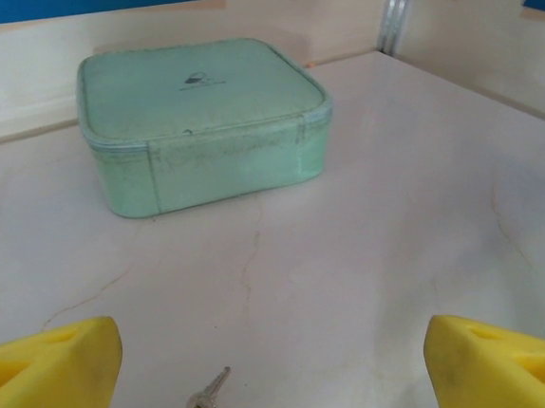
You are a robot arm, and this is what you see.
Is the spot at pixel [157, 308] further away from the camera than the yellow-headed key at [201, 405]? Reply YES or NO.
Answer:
YES.
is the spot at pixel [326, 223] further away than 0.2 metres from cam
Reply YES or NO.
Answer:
YES.
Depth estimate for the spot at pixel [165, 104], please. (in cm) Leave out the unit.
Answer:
37.1
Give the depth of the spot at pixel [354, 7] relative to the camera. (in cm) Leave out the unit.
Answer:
73.1
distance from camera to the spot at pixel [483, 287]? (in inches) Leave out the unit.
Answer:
13.1
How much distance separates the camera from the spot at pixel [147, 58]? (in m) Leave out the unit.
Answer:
0.457
